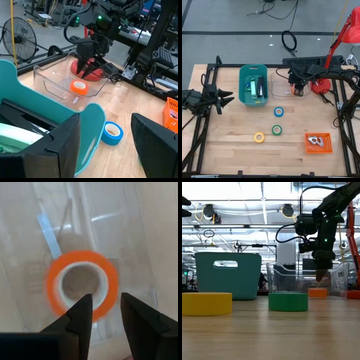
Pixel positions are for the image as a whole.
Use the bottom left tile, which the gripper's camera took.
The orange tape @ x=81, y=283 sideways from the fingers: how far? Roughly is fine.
2cm left, roughly.

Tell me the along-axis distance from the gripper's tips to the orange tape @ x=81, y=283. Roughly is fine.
I'd say 5cm.

